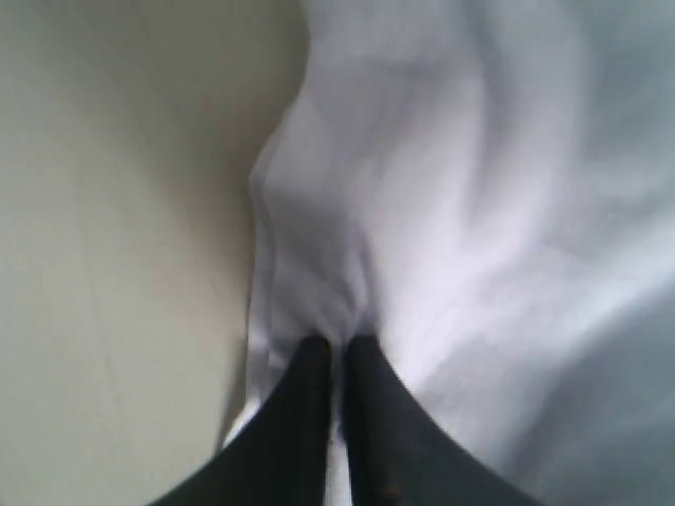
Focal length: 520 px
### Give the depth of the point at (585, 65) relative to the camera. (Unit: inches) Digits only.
4.5

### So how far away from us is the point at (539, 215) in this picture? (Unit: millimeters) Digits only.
121

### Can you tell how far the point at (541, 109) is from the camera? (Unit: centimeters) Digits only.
11.4

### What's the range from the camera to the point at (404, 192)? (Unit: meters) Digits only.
0.113

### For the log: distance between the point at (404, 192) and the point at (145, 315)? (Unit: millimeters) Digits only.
63

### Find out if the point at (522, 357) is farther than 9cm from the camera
Yep.

